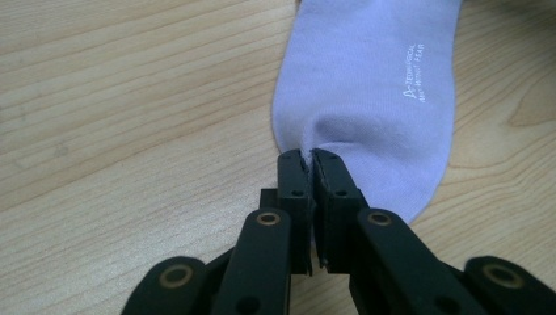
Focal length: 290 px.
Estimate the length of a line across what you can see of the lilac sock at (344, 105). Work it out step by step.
True size ≈ 8.3 cm
Opposite edges: (274, 102), (454, 112)
Size in the image = √((454 − 274)² + (112 − 102)²) = 180 px
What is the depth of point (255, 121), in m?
0.13
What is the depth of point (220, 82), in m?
0.13
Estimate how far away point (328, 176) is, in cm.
8.2
